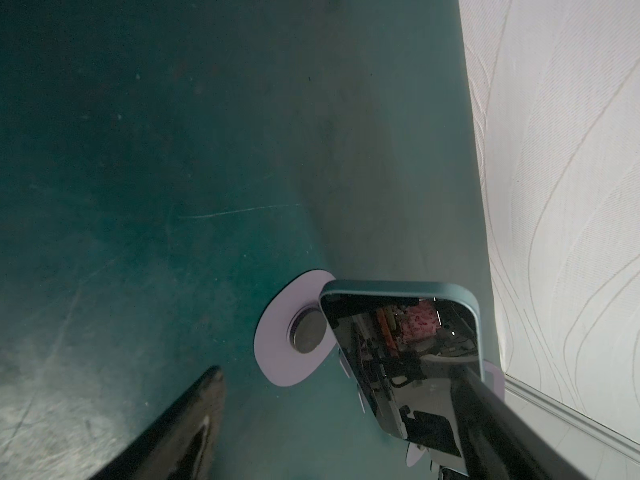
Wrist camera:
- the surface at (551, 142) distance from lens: 30 centimetres
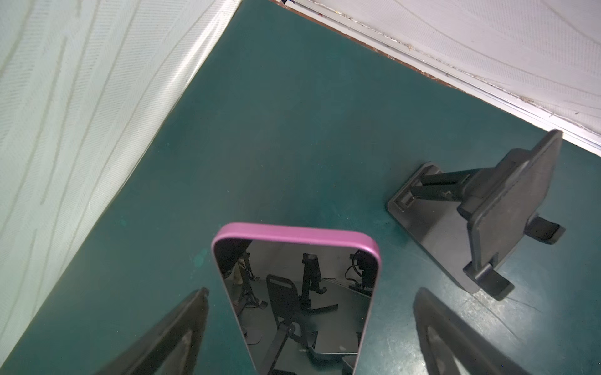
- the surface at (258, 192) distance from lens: 25 centimetres
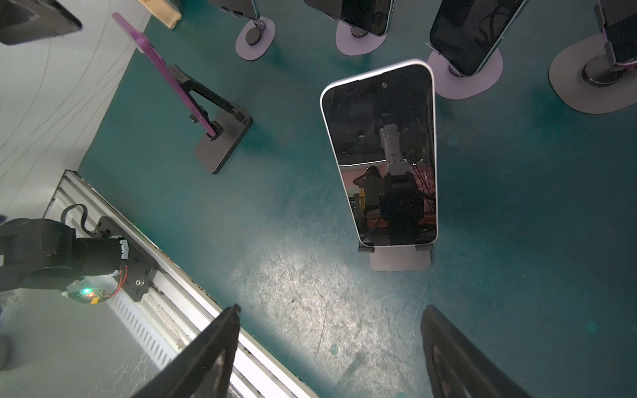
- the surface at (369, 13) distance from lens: 27 centimetres
